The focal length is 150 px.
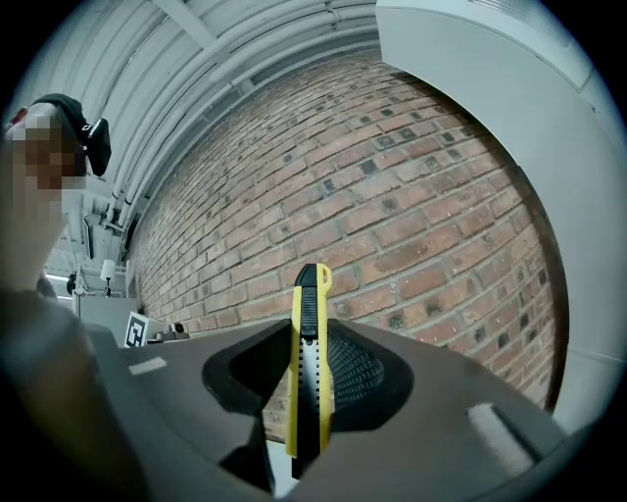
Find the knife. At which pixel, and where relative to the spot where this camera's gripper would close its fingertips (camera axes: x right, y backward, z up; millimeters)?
(311, 365), offset (5, 10, -36)

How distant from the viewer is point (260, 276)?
0.393 m

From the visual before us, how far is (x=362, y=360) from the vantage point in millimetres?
64

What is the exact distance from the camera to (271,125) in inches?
20.06

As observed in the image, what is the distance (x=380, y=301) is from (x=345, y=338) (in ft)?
0.791

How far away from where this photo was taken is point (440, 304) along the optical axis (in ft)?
0.787

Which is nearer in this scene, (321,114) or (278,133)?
(321,114)

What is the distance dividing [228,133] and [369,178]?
0.838 metres

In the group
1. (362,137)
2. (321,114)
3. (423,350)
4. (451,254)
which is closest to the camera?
(423,350)

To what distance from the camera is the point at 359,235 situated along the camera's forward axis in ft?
1.060

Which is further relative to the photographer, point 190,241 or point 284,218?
point 190,241

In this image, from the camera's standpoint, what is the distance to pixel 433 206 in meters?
0.274

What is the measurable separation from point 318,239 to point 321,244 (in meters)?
0.015

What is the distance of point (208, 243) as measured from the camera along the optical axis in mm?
502

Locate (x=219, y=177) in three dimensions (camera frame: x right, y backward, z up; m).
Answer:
(-0.419, -0.558, 0.318)

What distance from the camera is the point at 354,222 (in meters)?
0.331

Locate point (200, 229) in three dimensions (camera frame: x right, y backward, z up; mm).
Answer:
(-485, -540, 83)

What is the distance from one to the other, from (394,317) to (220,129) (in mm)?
1263
